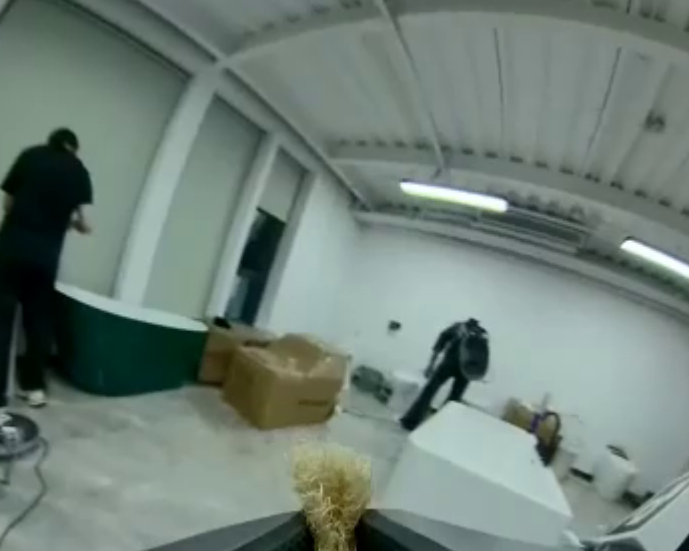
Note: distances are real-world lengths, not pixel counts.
the spot at (91, 395) to the spot at (303, 405) dist ... 1.5 metres
how much farther the spot at (585, 287) is than the spot at (227, 391) ... 1.5 metres
true distance the spot at (227, 391) to the spot at (107, 337) ... 1.0 metres
